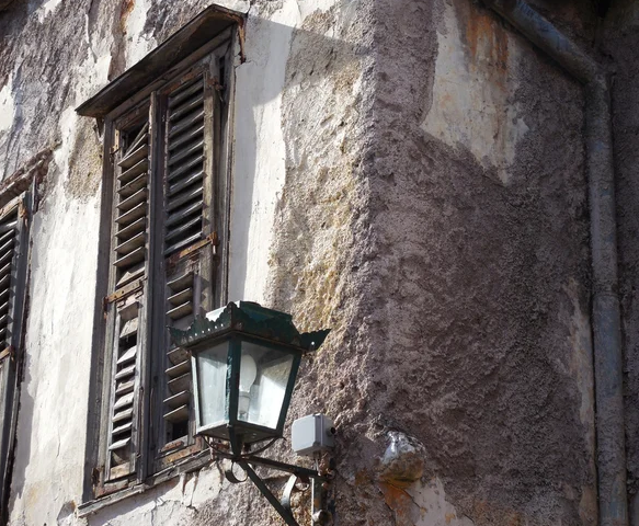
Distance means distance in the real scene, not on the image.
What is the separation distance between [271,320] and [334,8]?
1.63 meters

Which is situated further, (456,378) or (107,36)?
(107,36)

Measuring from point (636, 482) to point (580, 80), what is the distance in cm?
177

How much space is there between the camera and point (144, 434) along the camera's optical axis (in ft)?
19.5

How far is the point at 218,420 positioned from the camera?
485 cm

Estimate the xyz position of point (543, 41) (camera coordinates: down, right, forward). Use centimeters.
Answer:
(-92, 93, 625)

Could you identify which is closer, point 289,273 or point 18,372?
point 289,273

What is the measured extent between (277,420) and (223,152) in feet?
5.56

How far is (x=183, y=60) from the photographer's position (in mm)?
6630

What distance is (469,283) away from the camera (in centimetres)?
559

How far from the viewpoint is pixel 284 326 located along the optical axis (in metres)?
4.94

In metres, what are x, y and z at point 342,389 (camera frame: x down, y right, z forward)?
(0.44, 0.08, 5.22)

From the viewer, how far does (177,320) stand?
614cm

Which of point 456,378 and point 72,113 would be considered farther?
point 72,113

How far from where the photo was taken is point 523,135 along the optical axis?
6107 millimetres

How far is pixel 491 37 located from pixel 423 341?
4.92ft

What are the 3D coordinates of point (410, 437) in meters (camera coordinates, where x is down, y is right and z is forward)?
(0.59, 0.31, 5.05)

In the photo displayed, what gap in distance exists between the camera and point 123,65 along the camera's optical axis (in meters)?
7.19

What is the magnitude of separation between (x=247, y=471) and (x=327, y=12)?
2037 millimetres

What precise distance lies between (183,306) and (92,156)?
1387 millimetres

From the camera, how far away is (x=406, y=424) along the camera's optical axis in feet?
16.9
